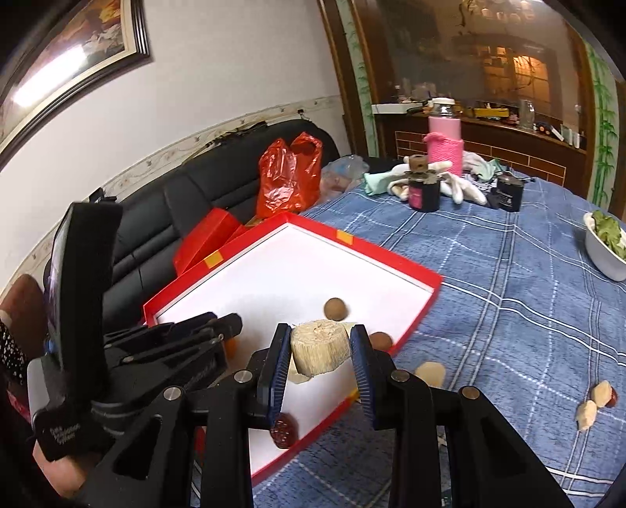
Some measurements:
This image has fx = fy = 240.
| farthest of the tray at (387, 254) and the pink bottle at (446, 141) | pink bottle |
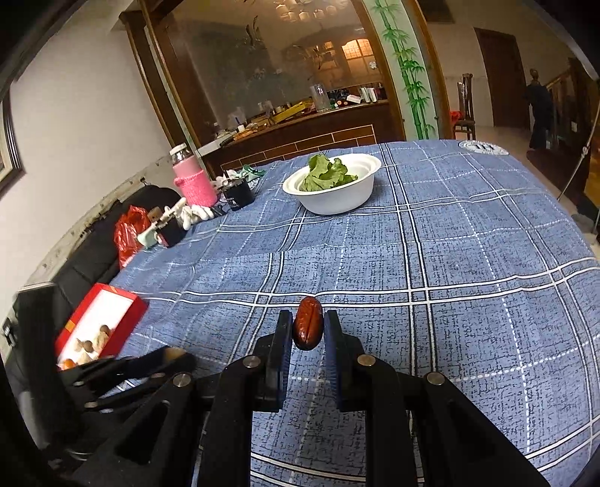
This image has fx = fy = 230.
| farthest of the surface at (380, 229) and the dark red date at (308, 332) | surface at (380, 229) |
